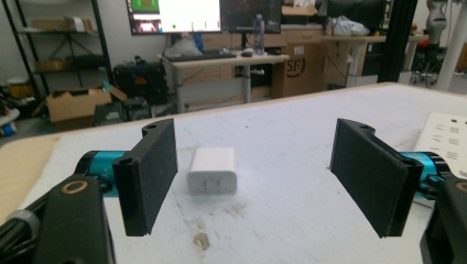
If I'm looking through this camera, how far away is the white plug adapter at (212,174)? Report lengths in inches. roughly 8.7 in
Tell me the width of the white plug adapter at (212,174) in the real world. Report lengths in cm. roughly 4.2 cm
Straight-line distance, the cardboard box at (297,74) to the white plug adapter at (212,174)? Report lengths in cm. roughly 255.6 cm
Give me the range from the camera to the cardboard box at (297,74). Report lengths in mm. roughly 2584 mm
